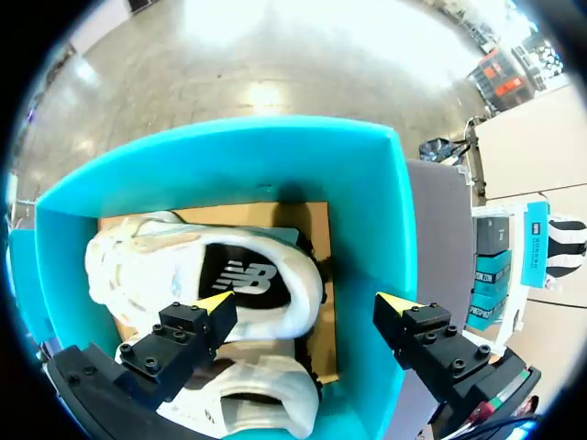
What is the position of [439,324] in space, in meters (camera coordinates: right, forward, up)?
(0.059, 0.062, -0.044)

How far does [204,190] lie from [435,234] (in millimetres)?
323

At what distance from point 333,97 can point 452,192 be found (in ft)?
3.79

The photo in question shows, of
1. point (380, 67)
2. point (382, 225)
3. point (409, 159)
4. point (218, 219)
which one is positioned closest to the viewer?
point (382, 225)

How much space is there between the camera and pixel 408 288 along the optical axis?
3.67 inches

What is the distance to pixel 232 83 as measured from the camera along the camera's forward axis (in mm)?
977

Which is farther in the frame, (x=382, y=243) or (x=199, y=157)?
(x=382, y=243)

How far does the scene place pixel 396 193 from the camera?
97mm

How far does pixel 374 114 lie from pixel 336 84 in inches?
13.85

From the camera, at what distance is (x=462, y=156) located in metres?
0.96

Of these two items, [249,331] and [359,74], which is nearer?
[249,331]

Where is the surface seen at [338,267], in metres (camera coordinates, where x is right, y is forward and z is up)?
(0.035, 0.203, -0.045)

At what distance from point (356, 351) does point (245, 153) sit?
0.647 ft

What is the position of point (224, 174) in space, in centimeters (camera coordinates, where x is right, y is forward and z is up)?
(-5.8, 12.4, 3.6)

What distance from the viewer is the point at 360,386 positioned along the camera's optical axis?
142 millimetres

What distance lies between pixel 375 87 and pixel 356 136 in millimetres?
1594

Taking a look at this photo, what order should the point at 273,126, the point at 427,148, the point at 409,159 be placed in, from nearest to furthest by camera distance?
the point at 273,126, the point at 409,159, the point at 427,148

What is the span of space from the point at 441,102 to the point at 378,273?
225.8cm

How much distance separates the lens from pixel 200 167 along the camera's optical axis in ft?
0.35

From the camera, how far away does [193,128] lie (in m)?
0.07

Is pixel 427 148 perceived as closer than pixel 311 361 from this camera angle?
No

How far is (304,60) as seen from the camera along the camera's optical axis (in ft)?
3.54

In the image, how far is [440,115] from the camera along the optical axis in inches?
51.50
